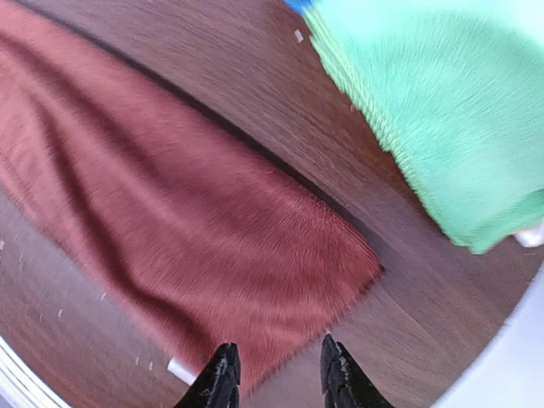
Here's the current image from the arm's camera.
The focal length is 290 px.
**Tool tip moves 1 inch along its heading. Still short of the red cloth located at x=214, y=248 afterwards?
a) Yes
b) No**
a

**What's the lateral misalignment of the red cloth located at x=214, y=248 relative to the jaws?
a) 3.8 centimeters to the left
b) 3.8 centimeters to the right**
a

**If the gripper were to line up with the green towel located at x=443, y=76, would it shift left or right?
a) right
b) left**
a

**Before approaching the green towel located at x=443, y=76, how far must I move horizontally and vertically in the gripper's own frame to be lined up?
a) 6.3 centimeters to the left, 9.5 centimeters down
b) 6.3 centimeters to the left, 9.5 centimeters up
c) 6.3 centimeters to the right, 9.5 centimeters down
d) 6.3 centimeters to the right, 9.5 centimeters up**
d

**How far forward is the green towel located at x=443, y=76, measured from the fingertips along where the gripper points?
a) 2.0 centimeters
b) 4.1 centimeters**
b

